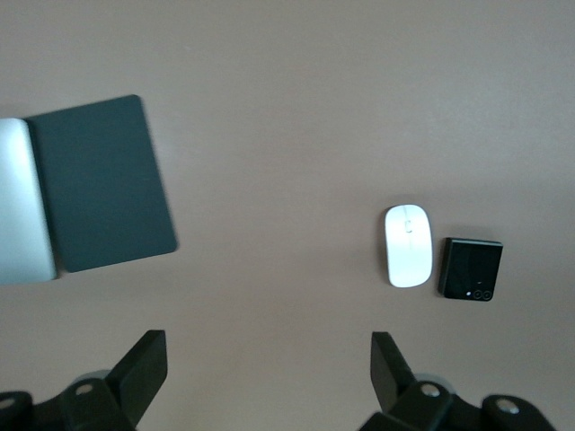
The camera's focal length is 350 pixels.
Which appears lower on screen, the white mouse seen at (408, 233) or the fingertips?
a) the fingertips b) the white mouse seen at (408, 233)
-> a)
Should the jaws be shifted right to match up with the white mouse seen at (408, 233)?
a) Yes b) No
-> a)
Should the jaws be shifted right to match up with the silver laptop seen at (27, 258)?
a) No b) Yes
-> a)
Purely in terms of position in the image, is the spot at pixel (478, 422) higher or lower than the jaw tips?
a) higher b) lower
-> b)
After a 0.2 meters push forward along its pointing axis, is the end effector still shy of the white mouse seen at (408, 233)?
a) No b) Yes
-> b)
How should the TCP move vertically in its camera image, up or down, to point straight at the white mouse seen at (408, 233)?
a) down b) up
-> b)
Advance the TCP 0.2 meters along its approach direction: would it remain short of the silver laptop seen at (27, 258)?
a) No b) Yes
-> b)
